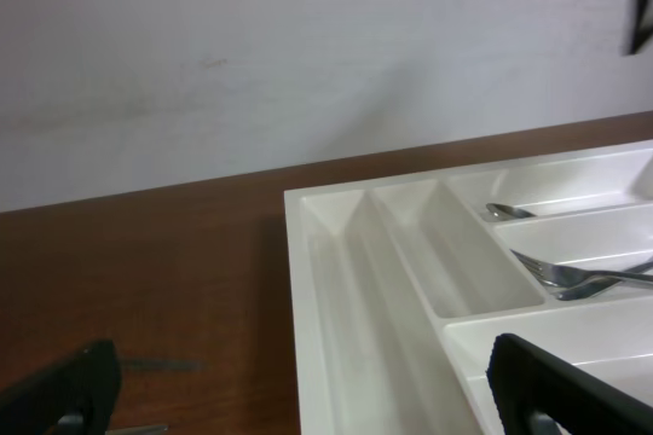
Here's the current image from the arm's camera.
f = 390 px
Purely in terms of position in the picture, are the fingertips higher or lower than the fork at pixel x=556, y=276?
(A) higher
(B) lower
(B) lower
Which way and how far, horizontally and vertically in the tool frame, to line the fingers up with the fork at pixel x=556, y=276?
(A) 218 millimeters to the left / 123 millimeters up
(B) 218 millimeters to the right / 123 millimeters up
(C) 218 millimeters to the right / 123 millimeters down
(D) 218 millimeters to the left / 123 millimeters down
(C) 218 millimeters to the right / 123 millimeters down
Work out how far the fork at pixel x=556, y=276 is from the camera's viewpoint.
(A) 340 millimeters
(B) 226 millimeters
(A) 340 millimeters
